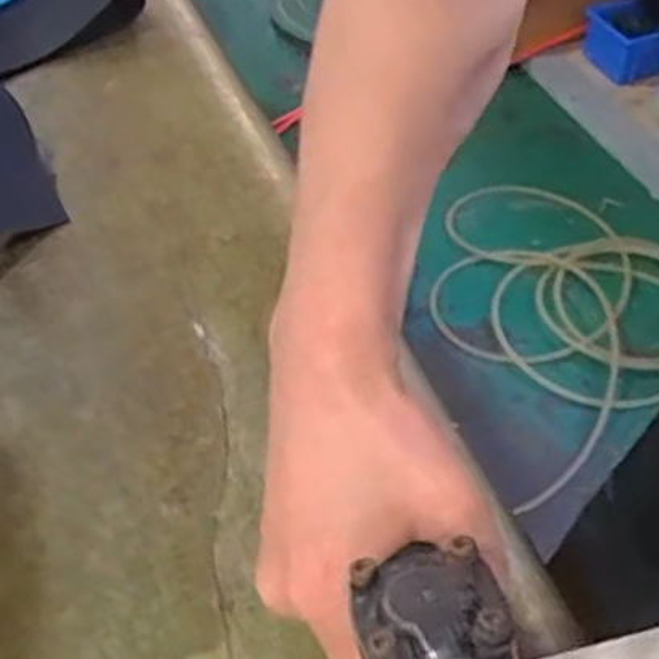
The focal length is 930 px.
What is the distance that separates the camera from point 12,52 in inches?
32.33

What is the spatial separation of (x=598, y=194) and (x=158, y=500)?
1.591 m

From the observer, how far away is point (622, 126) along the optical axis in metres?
1.985

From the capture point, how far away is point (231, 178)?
0.711 m

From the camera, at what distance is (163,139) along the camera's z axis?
745 mm

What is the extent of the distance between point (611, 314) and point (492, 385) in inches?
9.60

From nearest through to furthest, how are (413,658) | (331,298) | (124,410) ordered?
1. (413,658)
2. (331,298)
3. (124,410)

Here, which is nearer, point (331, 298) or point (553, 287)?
point (331, 298)

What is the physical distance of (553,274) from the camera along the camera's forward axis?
1.717 meters

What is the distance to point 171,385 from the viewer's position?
58.0 cm

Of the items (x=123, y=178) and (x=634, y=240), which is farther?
(x=634, y=240)

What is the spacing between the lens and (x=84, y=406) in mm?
576

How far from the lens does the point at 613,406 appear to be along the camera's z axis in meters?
1.511

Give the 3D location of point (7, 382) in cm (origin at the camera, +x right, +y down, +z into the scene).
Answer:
(-20.9, 3.5, 58.4)

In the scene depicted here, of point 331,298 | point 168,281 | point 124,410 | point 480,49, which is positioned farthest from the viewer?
point 168,281

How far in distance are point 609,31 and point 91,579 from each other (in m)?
1.890

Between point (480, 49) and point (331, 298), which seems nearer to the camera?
point (331, 298)

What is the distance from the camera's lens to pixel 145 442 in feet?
1.812

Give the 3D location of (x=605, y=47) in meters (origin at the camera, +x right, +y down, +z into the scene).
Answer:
(0.588, -0.608, 2.046)

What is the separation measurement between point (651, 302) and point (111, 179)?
1.179 metres

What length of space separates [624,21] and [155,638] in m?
1.988

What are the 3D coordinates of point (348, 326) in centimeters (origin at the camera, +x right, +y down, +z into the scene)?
(0.7, -0.1, 34.0)

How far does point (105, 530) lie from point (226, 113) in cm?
39.4
